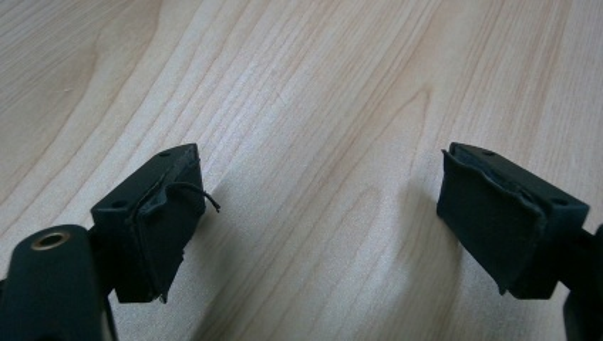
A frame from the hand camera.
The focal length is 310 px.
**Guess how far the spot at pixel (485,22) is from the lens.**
In this image, the depth of the spot at pixel (485,22) is roughly 5.4 inches.

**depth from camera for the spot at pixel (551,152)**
In camera coordinates, the spot at pixel (551,152) has a depth of 4.3 inches.

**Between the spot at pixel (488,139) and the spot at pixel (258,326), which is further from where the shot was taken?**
Between the spot at pixel (258,326) and the spot at pixel (488,139), the greater distance from the camera belongs to the spot at pixel (488,139).

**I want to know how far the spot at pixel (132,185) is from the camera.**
The camera is separated from the spot at pixel (132,185) by 2.6 inches.

